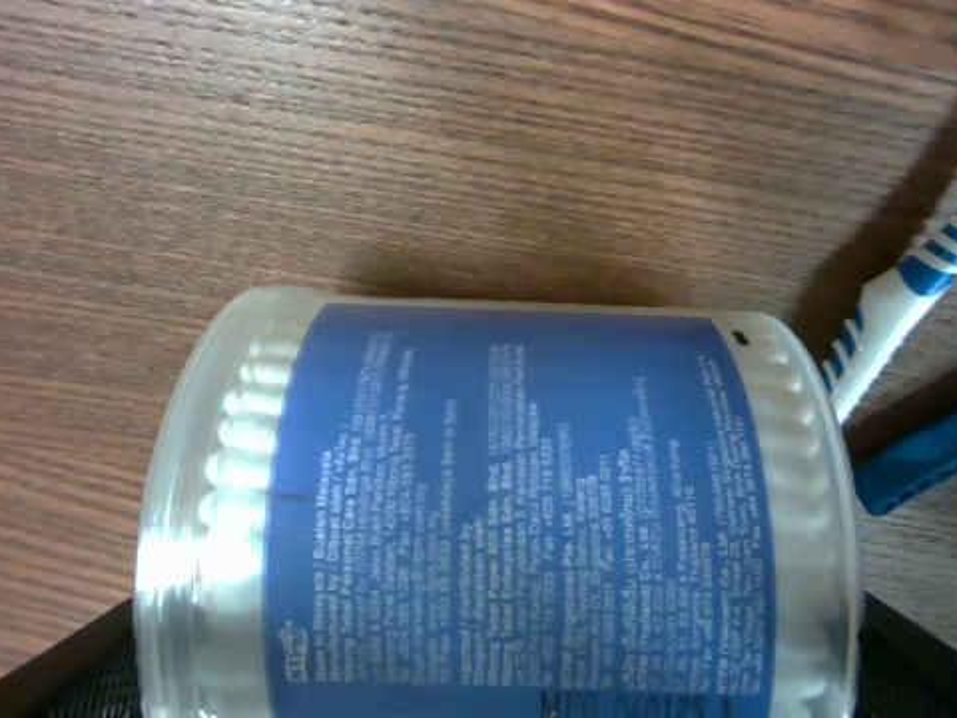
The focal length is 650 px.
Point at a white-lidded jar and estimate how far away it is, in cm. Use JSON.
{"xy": [497, 515], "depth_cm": 6.9}
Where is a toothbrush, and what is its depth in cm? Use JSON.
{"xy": [900, 296], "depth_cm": 11.8}
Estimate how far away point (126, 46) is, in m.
0.117
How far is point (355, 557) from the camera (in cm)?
6.7
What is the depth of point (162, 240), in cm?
13.4
